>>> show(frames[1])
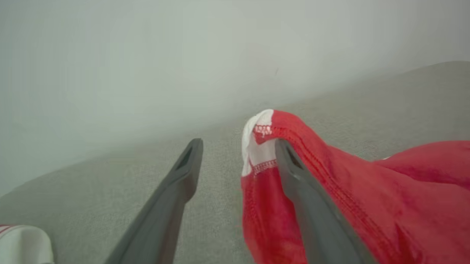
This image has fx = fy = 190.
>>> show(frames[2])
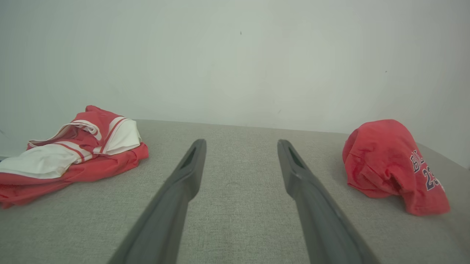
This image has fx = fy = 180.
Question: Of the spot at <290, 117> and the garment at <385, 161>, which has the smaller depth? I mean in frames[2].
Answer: the garment at <385, 161>

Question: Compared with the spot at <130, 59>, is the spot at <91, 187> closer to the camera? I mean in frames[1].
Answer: yes

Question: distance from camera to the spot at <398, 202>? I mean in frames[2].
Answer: 28.9 centimeters

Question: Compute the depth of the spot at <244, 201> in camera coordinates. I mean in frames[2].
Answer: 25.5 centimeters

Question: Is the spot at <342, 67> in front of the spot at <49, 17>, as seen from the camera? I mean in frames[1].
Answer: no

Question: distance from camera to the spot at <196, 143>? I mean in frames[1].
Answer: 10.1 centimeters

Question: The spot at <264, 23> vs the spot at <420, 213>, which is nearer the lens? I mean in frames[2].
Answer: the spot at <420, 213>

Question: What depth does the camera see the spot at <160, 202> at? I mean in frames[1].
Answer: 6.7 centimeters

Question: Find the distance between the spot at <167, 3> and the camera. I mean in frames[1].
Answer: 32.4 centimeters

